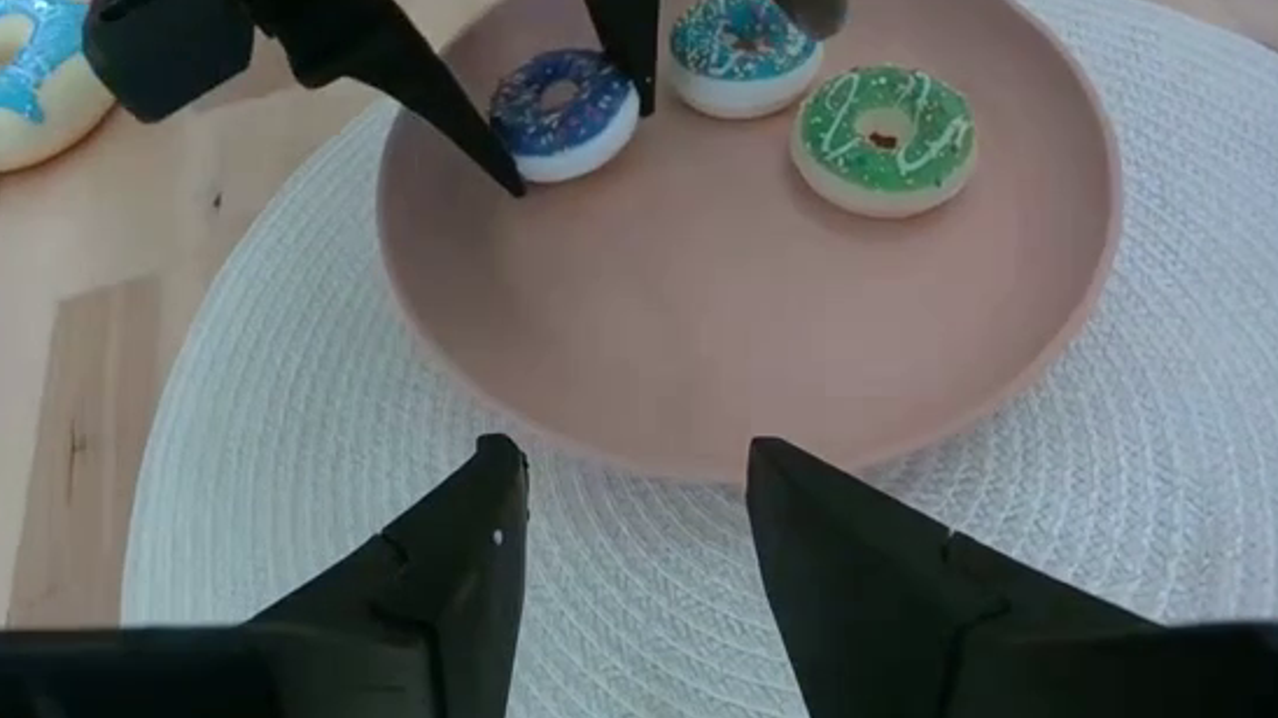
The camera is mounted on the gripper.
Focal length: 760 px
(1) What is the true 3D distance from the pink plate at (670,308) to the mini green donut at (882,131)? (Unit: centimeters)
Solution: 7.8 cm.
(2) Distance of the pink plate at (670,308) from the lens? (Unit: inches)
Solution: 8.2 in.
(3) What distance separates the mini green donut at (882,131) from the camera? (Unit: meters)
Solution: 0.211 m.
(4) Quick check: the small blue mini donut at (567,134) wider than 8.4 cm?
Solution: No.
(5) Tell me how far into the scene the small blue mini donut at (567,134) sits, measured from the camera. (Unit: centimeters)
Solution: 21.7 cm.
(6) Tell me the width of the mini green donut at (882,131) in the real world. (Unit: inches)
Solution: 1.9 in.
